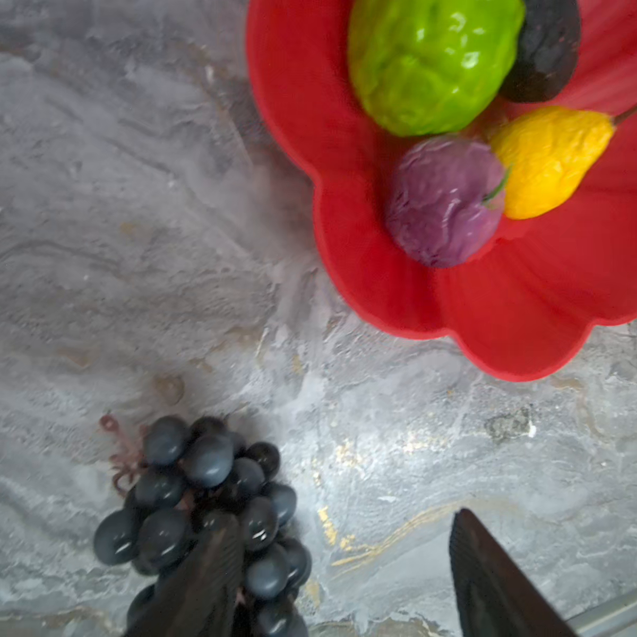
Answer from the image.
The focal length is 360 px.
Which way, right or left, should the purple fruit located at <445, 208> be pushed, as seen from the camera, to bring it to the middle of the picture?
left
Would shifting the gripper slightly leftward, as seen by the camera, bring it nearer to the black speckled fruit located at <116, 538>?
yes
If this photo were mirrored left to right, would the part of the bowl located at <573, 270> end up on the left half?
yes
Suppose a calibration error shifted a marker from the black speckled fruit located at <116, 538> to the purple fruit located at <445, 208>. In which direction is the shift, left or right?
right
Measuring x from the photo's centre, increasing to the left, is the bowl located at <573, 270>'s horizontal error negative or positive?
negative
